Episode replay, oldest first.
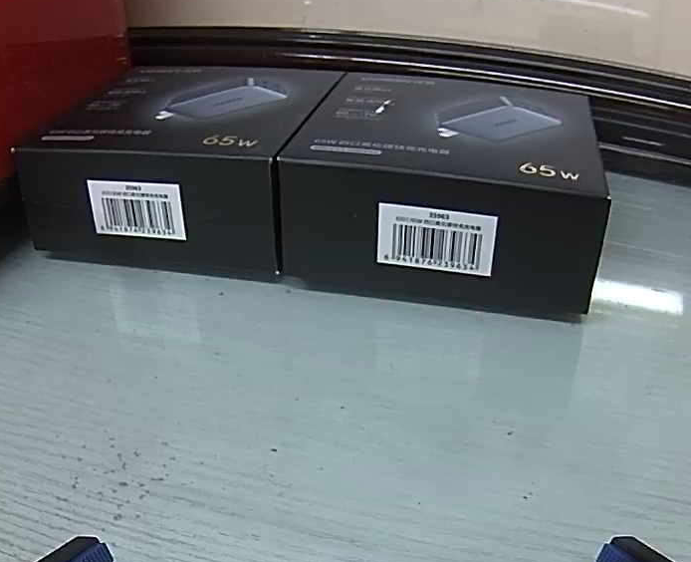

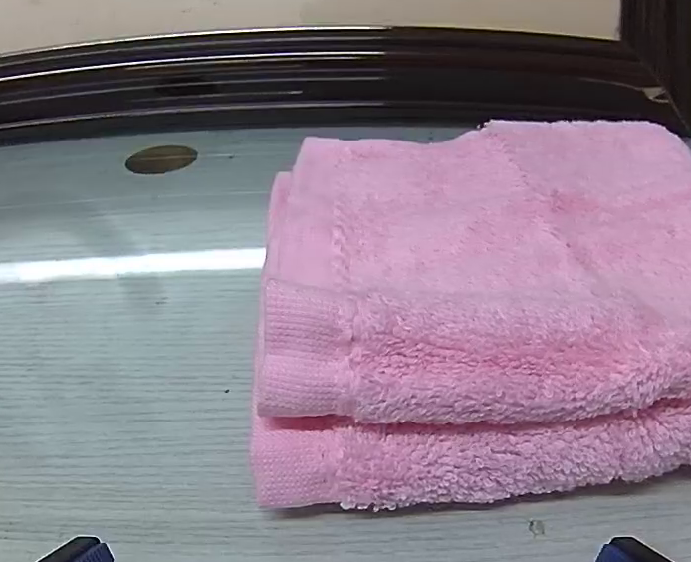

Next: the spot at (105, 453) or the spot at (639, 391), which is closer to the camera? the spot at (639, 391)
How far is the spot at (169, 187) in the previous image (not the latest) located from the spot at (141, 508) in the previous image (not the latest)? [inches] 4.3 in
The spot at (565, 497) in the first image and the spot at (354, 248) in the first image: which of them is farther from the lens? the spot at (354, 248) in the first image
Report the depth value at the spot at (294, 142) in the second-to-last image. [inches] 9.1 in
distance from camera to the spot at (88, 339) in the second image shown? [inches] 8.9 in
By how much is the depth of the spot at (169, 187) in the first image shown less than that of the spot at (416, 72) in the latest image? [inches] 4.7 in
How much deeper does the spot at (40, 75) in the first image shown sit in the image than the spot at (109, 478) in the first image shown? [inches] 3.6 in
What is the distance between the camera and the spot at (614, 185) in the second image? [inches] 9.5 in
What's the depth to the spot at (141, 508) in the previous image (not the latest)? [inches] 6.6 in
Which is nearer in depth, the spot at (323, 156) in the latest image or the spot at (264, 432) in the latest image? the spot at (264, 432) in the latest image
